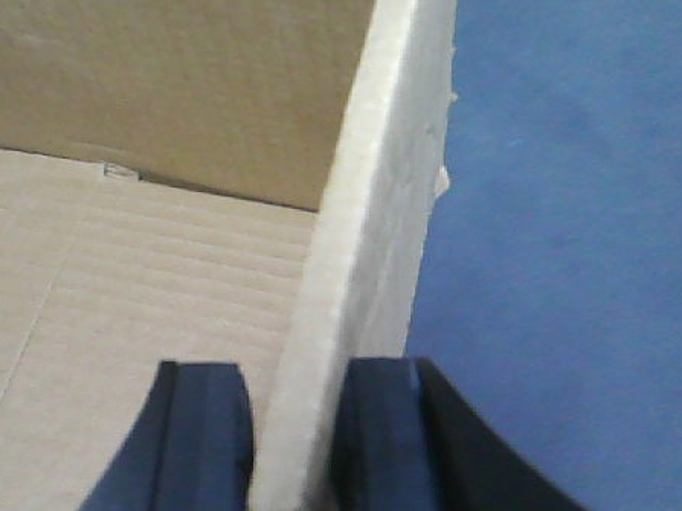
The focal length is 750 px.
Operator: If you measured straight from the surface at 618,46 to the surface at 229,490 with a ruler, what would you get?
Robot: 27.5 inches
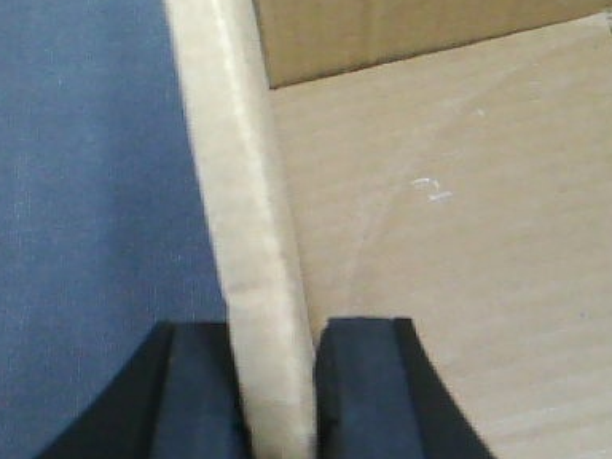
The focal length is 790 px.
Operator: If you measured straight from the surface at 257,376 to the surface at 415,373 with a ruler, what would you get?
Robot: 0.7 inches
